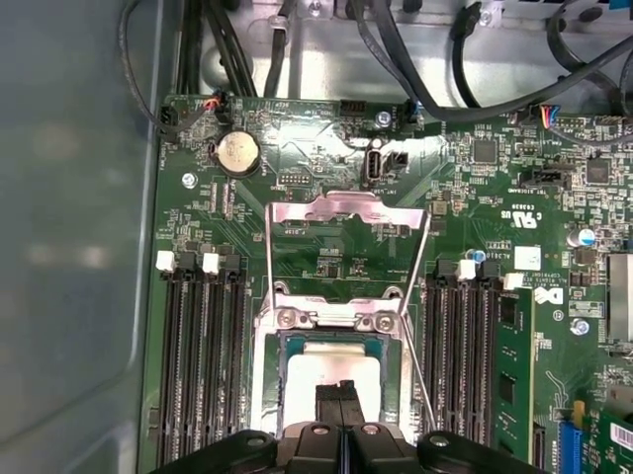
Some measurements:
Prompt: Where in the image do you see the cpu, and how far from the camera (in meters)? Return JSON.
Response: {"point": [315, 370], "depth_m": 0.180}

